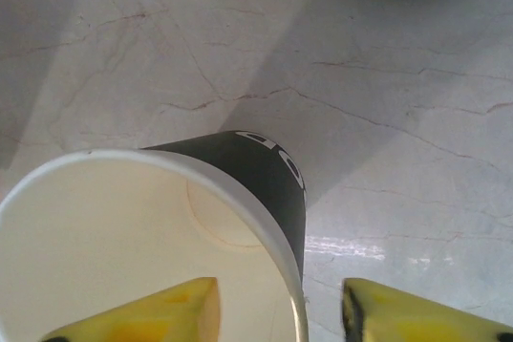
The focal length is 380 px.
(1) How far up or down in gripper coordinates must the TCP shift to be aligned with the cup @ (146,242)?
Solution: It's 0.027 m down.
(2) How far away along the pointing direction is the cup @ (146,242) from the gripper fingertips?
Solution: Something like 0.055 m.
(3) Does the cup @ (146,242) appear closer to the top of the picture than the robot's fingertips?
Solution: Yes.
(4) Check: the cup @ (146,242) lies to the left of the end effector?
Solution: yes
